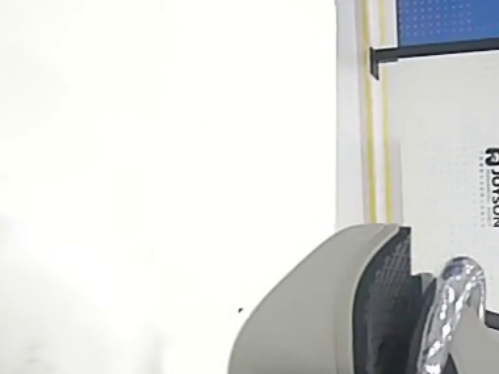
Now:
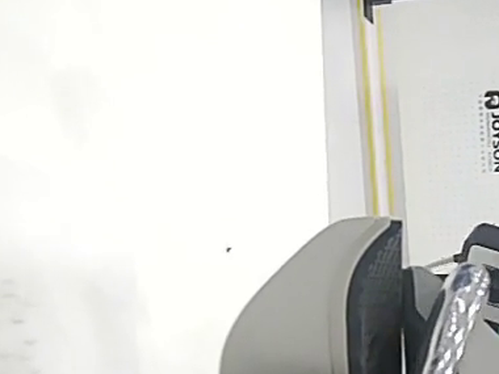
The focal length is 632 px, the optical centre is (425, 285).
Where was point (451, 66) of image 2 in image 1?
[453, 123]
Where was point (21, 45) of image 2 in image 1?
[62, 120]
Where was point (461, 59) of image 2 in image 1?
[463, 117]
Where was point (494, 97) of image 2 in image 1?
[494, 154]
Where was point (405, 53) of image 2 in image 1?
[409, 109]
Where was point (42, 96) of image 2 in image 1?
[78, 168]
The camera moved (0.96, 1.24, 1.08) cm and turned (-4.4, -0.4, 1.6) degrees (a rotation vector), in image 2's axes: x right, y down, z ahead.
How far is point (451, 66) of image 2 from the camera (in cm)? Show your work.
Same point in image 1: (453, 123)
Lens distortion: small
With the camera's turn undone = (453, 123) rotated by (4.4, 0.4, -1.6) degrees = (453, 69)
Disparity in y = 69 − 66 = 3 px, too small to triangulate
Estimated depth ≈ 295.2 cm
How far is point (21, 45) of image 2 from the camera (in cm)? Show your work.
Same point in image 1: (62, 120)
Lens distortion: too large to triangulate
Estimated depth ≈ 27.1 cm
